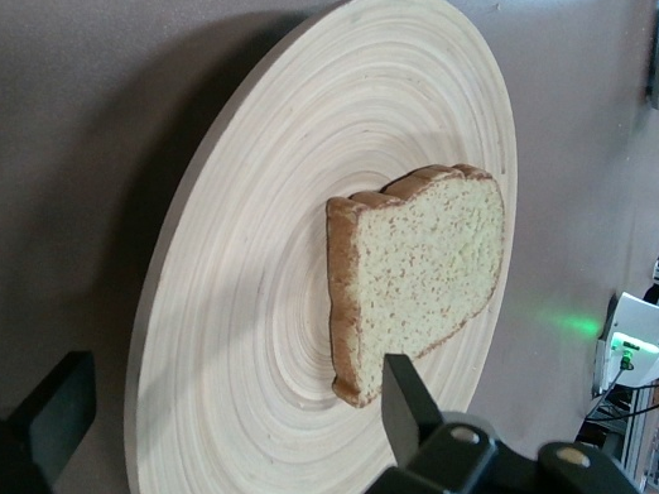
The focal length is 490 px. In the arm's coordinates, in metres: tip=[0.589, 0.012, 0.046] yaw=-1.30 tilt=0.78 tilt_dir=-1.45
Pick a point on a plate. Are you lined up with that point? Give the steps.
Plate: pixel (278, 217)
Going straight down, the gripper lands at: (193, 356)
Gap right in the image ≈ 0.053 m
Gap up in the image ≈ 0.042 m
Image right, in the arm's axes = (cos(yaw), sin(yaw)) = (cos(-1.30), sin(-1.30)) = (0.267, -0.964)
Image up, in the arm's axes = (-sin(yaw), cos(yaw)) = (0.964, 0.267)
Move = gap right · image right + gap up · image up = 0.053 · (0.267, -0.964) + 0.042 · (0.964, 0.267) = (0.055, -0.040) m
Target = tip + move = (0.589, 0.012) + (0.055, -0.040) = (0.644, -0.028) m
Distance to move = √(0.055² + (-0.040)²) = 0.068 m
Lined up (within 0.02 m)? 0.068 ≥ 0.02, so no
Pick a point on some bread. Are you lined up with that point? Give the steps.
Bread: pixel (424, 268)
Going straight down, the gripper lands at: (193, 356)
Gap right in the image ≈ 0.155 m
Gap up in the image ≈ -0.004 m
Image right, in the arm's axes = (cos(yaw), sin(yaw)) = (cos(-1.30), sin(-1.30)) = (0.267, -0.964)
Image up, in the arm's axes = (-sin(yaw), cos(yaw)) = (0.964, 0.267)
Move = gap right · image right + gap up · image up = 0.155 · (0.267, -0.964) + (-0.004) · (0.964, 0.267) = (0.038, -0.150) m
Target = tip + move = (0.589, 0.012) + (0.038, -0.150) = (0.627, -0.138) m
Distance to move = √(0.038² + (-0.150)²) = 0.155 m
Lined up (within 0.02 m)? 0.155 ≥ 0.02, so no
